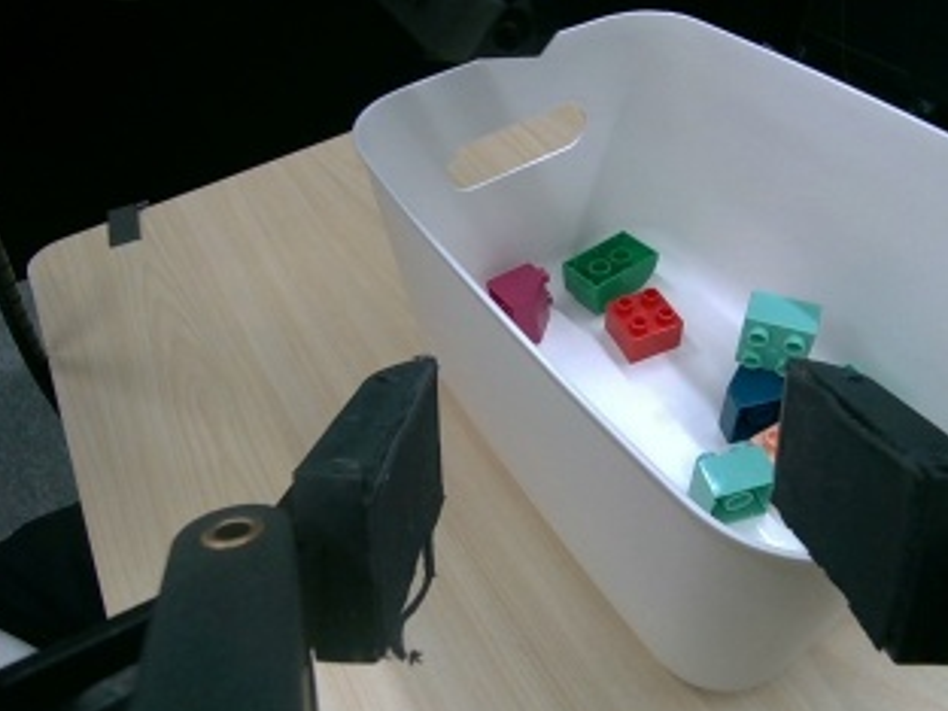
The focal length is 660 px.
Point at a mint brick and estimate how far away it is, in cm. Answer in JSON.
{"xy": [779, 329], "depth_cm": 29.4}
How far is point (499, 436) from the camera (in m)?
0.292
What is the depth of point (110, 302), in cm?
42.5
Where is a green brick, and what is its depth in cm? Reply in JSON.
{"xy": [609, 268], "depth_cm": 37.9}
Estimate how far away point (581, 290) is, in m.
0.382
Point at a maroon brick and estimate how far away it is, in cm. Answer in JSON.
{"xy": [521, 299], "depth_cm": 36.0}
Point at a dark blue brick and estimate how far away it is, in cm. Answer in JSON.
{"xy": [748, 402], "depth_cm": 30.6}
